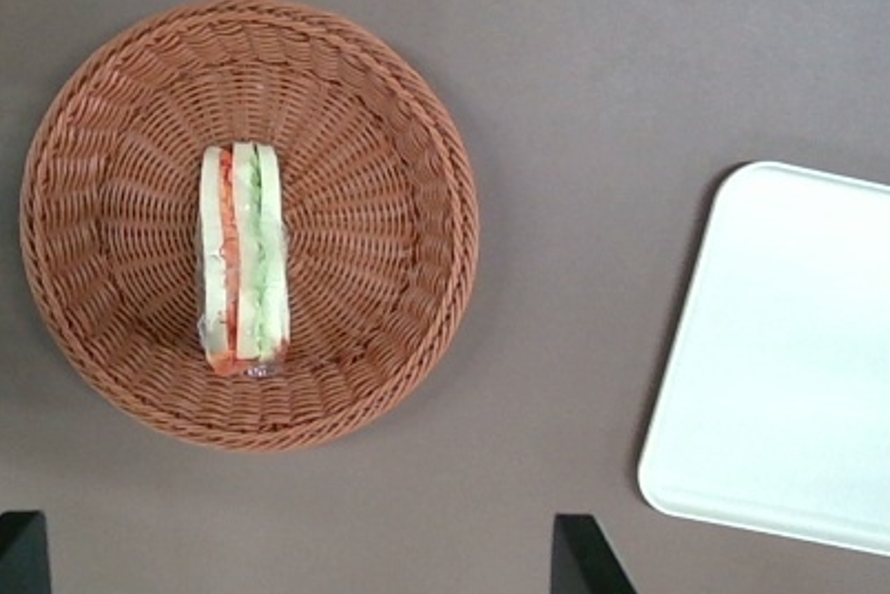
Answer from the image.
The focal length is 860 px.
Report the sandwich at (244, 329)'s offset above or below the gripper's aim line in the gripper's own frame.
4.9 cm down.
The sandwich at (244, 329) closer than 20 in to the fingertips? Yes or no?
Yes.
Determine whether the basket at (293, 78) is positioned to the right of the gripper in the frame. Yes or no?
No.
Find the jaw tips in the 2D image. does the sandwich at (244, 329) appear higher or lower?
Higher.
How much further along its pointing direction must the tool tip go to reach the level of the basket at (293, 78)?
~42.8 cm.
